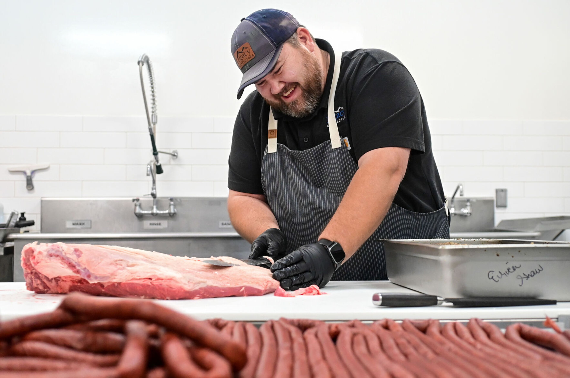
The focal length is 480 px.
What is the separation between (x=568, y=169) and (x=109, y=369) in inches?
183

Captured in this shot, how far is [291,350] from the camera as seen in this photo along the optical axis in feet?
2.59

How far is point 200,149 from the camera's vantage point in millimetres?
4125

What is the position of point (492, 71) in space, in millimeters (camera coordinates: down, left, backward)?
(-1054, -1867, -4293)

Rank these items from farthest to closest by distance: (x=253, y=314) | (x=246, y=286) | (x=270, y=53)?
(x=270, y=53), (x=246, y=286), (x=253, y=314)

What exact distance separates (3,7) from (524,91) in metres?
4.59

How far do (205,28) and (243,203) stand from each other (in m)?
2.45

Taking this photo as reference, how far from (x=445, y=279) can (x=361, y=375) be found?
62cm

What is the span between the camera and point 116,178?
4.04 meters

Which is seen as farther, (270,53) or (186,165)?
(186,165)

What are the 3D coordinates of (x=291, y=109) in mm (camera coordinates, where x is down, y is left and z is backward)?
(-340, -27, -2047)

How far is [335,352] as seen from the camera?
2.55ft

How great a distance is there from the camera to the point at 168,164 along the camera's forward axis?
409 centimetres

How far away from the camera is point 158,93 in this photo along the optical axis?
13.5ft

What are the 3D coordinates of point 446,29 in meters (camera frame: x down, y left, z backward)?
(-1.44, -1.46, -4.31)

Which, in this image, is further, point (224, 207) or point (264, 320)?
point (224, 207)

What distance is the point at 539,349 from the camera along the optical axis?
31.8 inches

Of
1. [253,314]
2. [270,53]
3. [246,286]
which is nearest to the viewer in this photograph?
[253,314]

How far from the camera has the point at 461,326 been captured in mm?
926

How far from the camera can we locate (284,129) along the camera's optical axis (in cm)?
214

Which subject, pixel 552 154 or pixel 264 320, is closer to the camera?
pixel 264 320

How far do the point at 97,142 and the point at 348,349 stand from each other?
3722mm

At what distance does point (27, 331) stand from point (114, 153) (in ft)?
11.7
